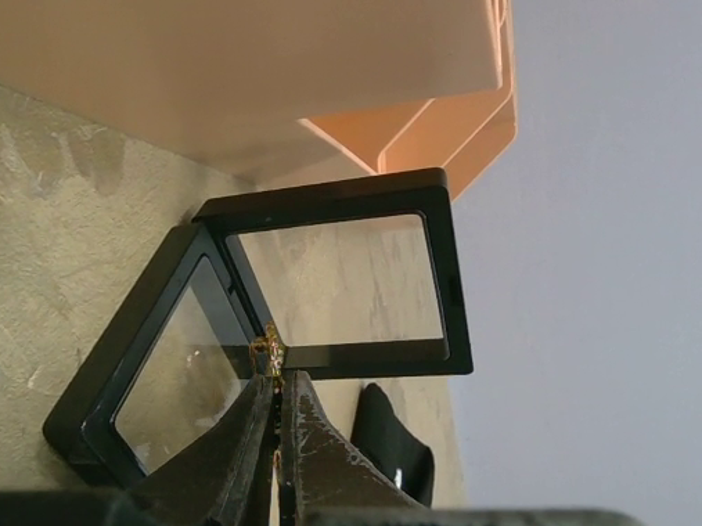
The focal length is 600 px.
distance from camera to the surface at (121, 384)?
12.0 cm
What depth does the camera see the open black frame case at (353, 359) at?
19.0 cm
How far does the surface at (308, 482) lie from the point of view of this shot?
7.8 cm
Does the camera see the surface at (308, 413) at a greater distance than the surface at (629, 504)?
no
